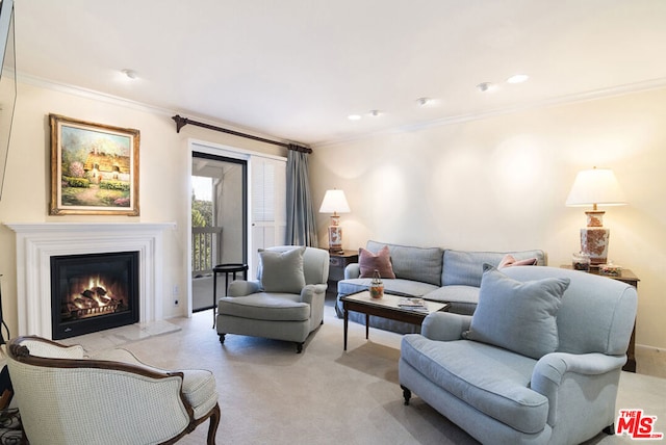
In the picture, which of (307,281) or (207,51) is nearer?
(207,51)

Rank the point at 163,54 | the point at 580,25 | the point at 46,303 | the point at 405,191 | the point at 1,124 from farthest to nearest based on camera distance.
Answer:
the point at 405,191 > the point at 46,303 > the point at 163,54 > the point at 580,25 > the point at 1,124

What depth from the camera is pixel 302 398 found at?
2225 millimetres

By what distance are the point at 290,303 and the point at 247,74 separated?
6.86 feet

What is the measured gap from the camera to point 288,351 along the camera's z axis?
2.99 m

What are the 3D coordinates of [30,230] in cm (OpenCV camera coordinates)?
(-269, 7, 292)

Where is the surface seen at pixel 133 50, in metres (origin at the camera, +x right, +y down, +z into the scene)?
(-1.50, -1.30, 2.47)

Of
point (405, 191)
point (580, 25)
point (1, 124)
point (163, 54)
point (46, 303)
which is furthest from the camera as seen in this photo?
point (405, 191)

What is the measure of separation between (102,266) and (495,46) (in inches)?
167

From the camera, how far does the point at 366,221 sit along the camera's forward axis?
4.96m

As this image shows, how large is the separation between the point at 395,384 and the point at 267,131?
12.3 feet

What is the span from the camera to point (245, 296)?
3281mm

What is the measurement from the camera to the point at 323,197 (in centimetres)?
551

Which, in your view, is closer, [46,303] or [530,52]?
[530,52]

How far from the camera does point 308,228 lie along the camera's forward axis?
532 centimetres

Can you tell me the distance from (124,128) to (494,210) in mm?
4291

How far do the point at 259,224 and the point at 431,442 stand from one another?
3653mm

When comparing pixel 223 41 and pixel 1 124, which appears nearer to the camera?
pixel 1 124

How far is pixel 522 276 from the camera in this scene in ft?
7.24

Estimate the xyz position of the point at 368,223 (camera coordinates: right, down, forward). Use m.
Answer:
(0.54, 0.01, 4.95)

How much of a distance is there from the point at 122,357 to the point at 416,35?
2.71 meters

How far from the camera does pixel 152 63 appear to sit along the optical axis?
2695 millimetres

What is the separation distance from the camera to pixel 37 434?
3.99ft
